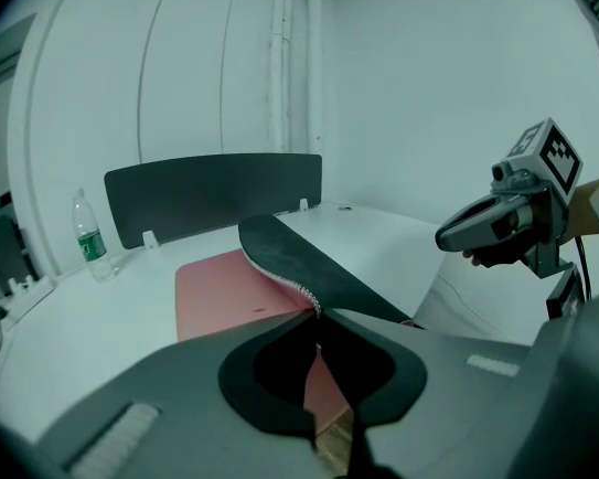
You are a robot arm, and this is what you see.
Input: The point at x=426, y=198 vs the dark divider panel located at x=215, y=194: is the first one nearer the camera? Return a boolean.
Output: false
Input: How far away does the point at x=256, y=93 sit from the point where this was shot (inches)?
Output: The point at x=256, y=93 sits about 21.6 inches away.
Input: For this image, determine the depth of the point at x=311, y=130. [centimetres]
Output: The point at x=311, y=130 sits about 69.0 centimetres away.
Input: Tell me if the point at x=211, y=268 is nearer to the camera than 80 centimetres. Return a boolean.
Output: true
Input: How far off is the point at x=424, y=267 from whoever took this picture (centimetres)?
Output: Looks like 32.2 centimetres.
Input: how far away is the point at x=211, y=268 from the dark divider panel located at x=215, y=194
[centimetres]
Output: approx 27.8 centimetres
